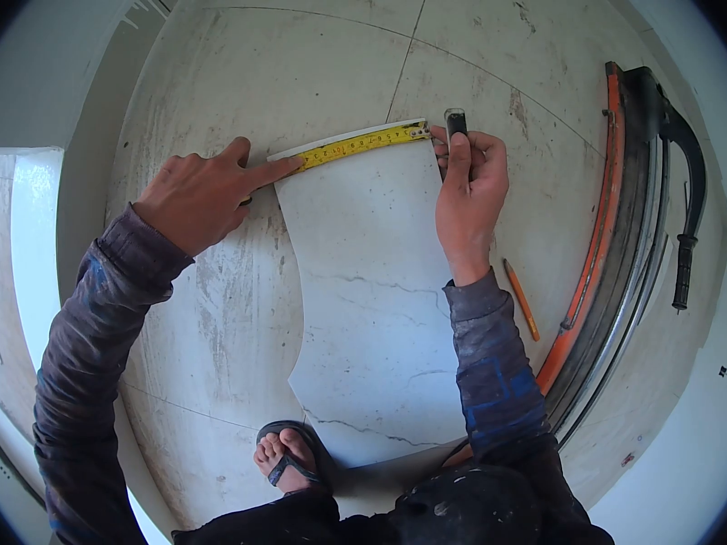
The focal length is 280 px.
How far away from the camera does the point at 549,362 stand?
1.312 feet

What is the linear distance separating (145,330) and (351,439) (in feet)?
1.167

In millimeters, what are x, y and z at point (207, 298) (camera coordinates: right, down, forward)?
(-193, 32, 308)

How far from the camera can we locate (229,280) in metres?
0.307

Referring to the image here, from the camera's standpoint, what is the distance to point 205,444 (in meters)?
0.371

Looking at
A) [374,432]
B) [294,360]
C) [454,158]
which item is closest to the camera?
[454,158]

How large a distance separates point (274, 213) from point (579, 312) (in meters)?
0.486

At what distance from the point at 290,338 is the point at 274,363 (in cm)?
4.7

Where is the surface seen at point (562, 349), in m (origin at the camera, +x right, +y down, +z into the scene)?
(0.347, 0.133, 0.384)

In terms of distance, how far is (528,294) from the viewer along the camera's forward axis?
0.366m

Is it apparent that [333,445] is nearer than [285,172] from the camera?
No

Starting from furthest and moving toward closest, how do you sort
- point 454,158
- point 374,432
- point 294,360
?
point 374,432 → point 294,360 → point 454,158

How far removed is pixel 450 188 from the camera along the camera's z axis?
0.238 metres

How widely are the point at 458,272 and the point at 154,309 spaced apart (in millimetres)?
379

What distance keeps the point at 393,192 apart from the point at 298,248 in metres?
0.119

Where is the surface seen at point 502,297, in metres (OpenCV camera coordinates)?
(0.137, 0.024, 0.251)

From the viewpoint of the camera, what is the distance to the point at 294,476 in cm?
34.4

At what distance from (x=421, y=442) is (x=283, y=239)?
387 mm

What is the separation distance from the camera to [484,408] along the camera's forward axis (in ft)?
0.857

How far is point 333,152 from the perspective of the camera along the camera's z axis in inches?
10.70

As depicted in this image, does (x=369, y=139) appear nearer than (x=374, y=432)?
Yes

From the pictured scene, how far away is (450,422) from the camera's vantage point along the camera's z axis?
391 mm

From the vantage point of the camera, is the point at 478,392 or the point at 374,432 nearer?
the point at 478,392
